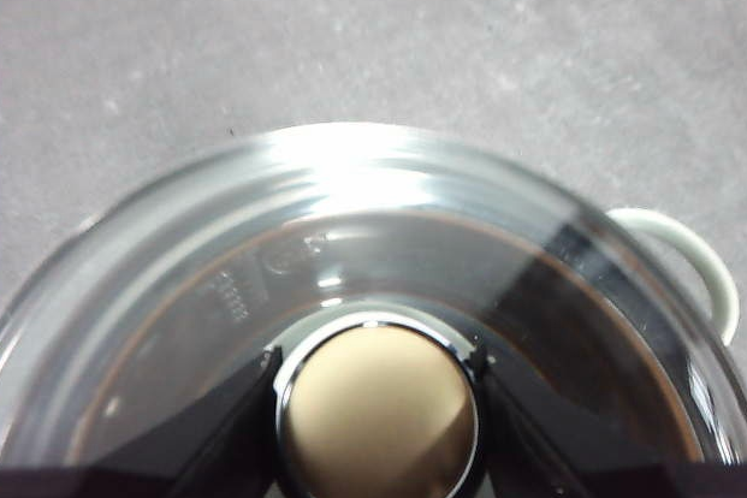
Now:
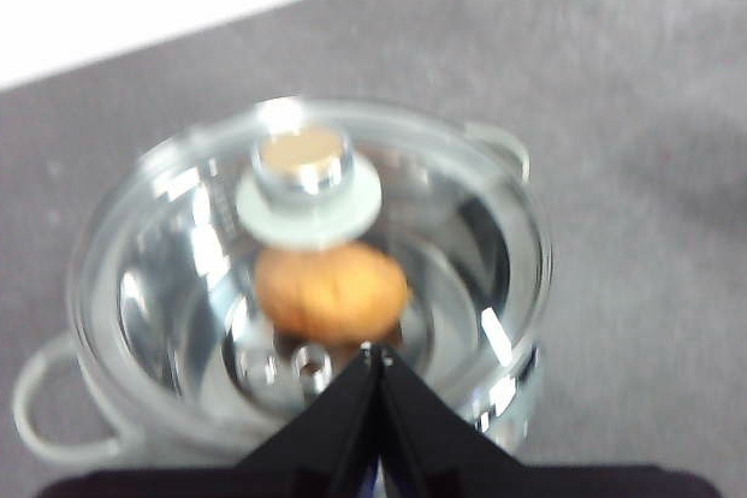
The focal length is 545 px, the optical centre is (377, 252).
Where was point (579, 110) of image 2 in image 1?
[716, 94]
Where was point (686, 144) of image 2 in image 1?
out of view
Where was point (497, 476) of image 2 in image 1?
on the gripper
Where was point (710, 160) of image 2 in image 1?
out of view
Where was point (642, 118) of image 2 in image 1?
out of view
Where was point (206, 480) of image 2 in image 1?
on the gripper
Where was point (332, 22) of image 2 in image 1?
out of view
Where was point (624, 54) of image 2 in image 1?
out of view
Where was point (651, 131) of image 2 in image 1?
out of view
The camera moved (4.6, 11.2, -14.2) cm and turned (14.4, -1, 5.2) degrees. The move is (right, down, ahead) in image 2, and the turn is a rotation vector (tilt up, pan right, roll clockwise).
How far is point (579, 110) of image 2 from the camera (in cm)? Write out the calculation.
In image 1: (716, 94)
Lens distortion: small
Corrected for the turn = (716, 94) rotated by (-14.4, 1, -5.2) degrees = (704, 205)
Shift in x = 704 - 579 = 125 px
Pixels from centre = 704 - 377 = 327 px
Depth = (focal length · move right - pixels from centre · move ahead) / shift = (545 · 4.6 - 327 · (-14.2)) / 125 = (2507 - (-4643.4)) / 125 = 7150.4 / 125 = 57.2 cm
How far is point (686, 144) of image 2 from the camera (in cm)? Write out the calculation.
In image 1: out of view, so can't triangulate
Estimated depth ≈ 52.7 cm
